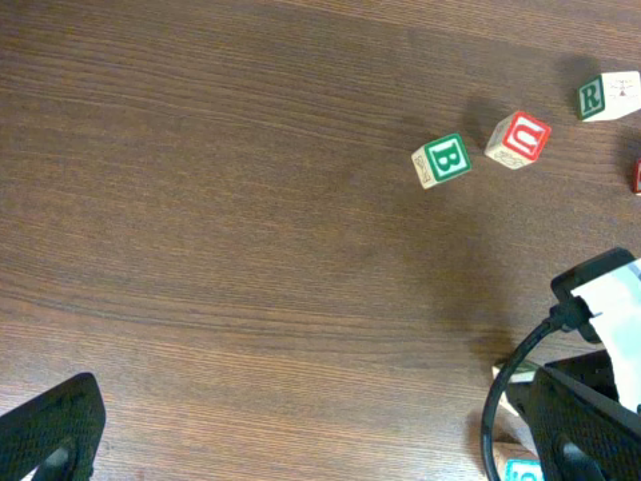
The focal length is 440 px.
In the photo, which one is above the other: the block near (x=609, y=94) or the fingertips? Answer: The block near (x=609, y=94)
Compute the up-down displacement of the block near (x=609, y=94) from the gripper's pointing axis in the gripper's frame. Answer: Up by 2.9 cm
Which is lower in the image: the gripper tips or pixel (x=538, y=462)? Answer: Pixel (x=538, y=462)
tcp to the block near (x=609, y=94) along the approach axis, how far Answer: Around 27.5 cm
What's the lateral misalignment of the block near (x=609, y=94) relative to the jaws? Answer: Right by 22.3 cm
